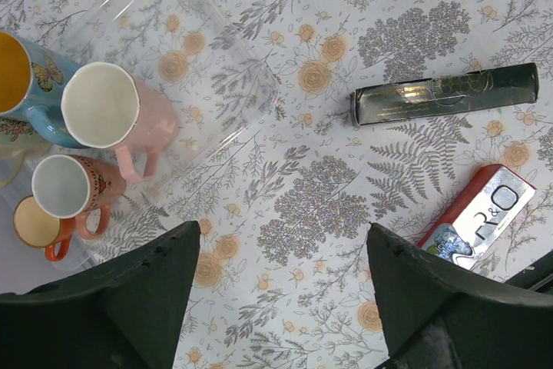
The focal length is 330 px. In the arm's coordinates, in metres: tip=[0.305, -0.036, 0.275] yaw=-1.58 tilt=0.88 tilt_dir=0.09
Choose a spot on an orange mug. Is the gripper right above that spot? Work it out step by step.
Orange mug: pixel (43, 231)
Where the gripper would land: (308, 203)
Offset right in the picture ≈ -0.317 m
Offset up in the picture ≈ -0.034 m
Picture right, in the arm's axes = (cos(yaw), sin(yaw)) = (cos(-1.58), sin(-1.58)) = (-0.009, -1.000)
Picture up, in the arm's axes = (-sin(yaw), cos(yaw)) = (1.000, -0.009)
Move = offset right * picture right + offset up * picture up = -0.317 * (-0.009, -1.000) + (-0.034) * (1.000, -0.009) = (-0.031, 0.317) m
New position = tip + move = (0.305, -0.036) + (-0.031, 0.317) = (0.274, 0.281) m
Distance to move = sqrt((-0.031)^2 + 0.317^2) = 0.319 m
Lined up (within 0.02 m)? 0.319 >= 0.02, so no
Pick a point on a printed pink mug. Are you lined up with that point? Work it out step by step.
Printed pink mug: pixel (77, 182)
Where the gripper would land: (308, 203)
Offset right in the picture ≈ -0.257 m
Offset up in the picture ≈ 0.024 m
Picture right, in the arm's axes = (cos(yaw), sin(yaw)) = (cos(-1.58), sin(-1.58)) = (-0.009, -1.000)
Picture up, in the arm's axes = (-sin(yaw), cos(yaw)) = (1.000, -0.009)
Move = offset right * picture right + offset up * picture up = -0.257 * (-0.009, -1.000) + 0.024 * (1.000, -0.009) = (0.026, 0.257) m
New position = tip + move = (0.305, -0.036) + (0.026, 0.257) = (0.331, 0.221) m
Distance to move = sqrt(0.026^2 + 0.257^2) = 0.258 m
Lined up (within 0.02 m)? 0.258 >= 0.02, so no
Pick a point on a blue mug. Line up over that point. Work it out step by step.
Blue mug: pixel (14, 74)
Where the gripper would land: (308, 203)
Offset right in the picture ≈ -0.331 m
Offset up in the picture ≈ 0.146 m
Picture right, in the arm's axes = (cos(yaw), sin(yaw)) = (cos(-1.58), sin(-1.58)) = (-0.009, -1.000)
Picture up, in the arm's axes = (-sin(yaw), cos(yaw)) = (1.000, -0.009)
Move = offset right * picture right + offset up * picture up = -0.331 * (-0.009, -1.000) + 0.146 * (1.000, -0.009) = (0.149, 0.330) m
New position = tip + move = (0.305, -0.036) + (0.149, 0.330) = (0.454, 0.294) m
Distance to move = sqrt(0.149^2 + 0.330^2) = 0.362 m
Lined up before the move (within 0.02 m)? 0.362 >= 0.02, so no
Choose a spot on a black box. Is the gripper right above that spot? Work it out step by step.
Black box: pixel (488, 88)
Where the gripper would land: (308, 203)
Offset right in the picture ≈ 0.190 m
Offset up in the picture ≈ 0.123 m
Picture right, in the arm's axes = (cos(yaw), sin(yaw)) = (cos(-1.58), sin(-1.58)) = (-0.009, -1.000)
Picture up, in the arm's axes = (-sin(yaw), cos(yaw)) = (1.000, -0.009)
Move = offset right * picture right + offset up * picture up = 0.190 * (-0.009, -1.000) + 0.123 * (1.000, -0.009) = (0.121, -0.191) m
New position = tip + move = (0.305, -0.036) + (0.121, -0.191) = (0.426, -0.227) m
Distance to move = sqrt(0.121^2 + (-0.191)^2) = 0.226 m
Lined up (within 0.02 m)? 0.226 >= 0.02, so no
